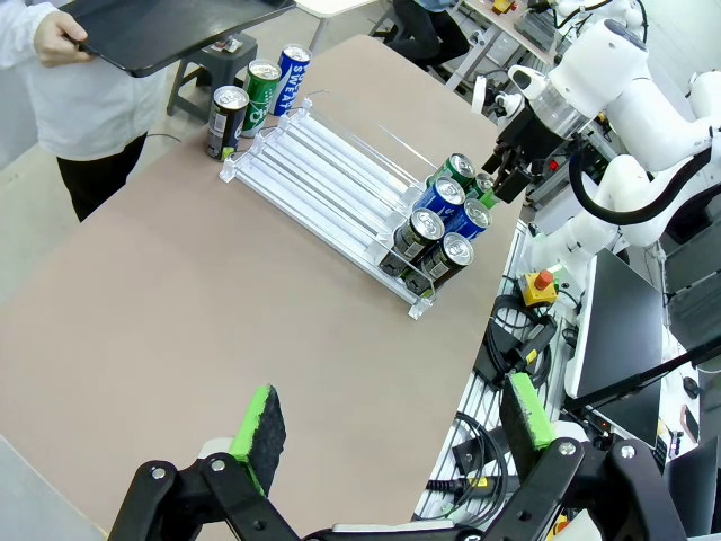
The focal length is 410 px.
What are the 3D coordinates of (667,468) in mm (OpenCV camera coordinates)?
(856, 537, 806)

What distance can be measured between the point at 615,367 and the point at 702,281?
3056 mm

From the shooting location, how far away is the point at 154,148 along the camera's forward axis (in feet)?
5.24

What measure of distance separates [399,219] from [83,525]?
25.77 inches

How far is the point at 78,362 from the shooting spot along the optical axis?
39.3 cm

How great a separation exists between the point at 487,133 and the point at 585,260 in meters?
0.42

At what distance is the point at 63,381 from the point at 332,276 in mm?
397

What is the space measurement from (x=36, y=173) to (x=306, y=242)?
149.7cm

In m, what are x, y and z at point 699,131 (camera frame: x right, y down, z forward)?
(0.452, -0.191, 0.381)

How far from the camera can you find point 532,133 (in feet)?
1.66

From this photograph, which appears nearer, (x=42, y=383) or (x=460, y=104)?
(x=42, y=383)

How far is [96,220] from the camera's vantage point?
47.6cm

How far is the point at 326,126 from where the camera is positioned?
29.30 inches

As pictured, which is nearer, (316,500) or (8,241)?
(316,500)

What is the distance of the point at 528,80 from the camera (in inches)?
19.17

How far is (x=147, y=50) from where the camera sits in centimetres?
44.5

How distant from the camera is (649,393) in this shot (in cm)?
89.7

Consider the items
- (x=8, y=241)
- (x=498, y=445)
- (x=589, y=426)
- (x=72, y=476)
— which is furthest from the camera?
(x=8, y=241)

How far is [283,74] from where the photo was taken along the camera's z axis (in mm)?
627

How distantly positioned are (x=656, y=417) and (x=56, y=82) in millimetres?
1550

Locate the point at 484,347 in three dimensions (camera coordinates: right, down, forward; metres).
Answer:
(0.269, 0.156, 0.841)

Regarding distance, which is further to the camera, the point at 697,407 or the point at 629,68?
the point at 697,407

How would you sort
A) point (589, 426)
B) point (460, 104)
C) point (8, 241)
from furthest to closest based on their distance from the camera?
point (8, 241) > point (460, 104) > point (589, 426)
